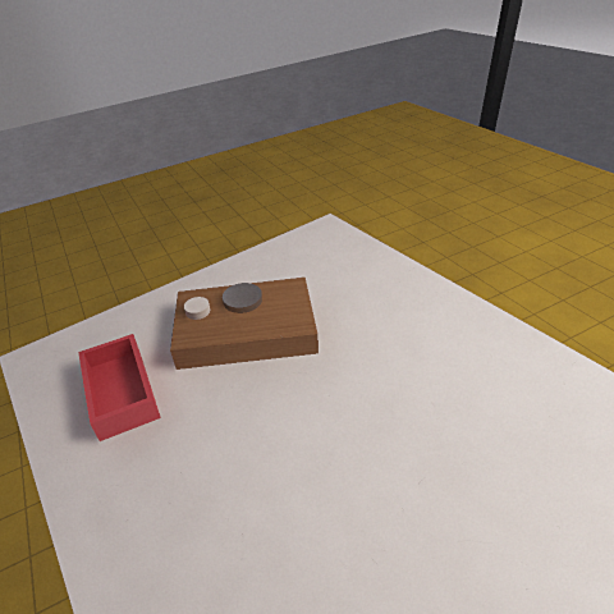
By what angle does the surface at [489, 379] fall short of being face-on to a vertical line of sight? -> 0°
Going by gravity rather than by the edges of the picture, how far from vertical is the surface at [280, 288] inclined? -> 90°
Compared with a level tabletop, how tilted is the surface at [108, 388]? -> 0°
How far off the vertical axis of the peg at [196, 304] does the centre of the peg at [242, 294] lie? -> 4 cm
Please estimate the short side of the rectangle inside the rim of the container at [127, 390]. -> 4 cm
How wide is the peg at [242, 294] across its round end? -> 4 cm
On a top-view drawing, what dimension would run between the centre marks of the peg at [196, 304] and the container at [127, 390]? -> 9 cm
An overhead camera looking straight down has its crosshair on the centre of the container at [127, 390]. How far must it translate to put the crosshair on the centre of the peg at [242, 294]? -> 13 cm
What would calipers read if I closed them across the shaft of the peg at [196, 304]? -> 2 cm
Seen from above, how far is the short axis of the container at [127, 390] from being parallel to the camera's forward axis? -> 63°
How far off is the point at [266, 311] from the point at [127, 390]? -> 13 cm
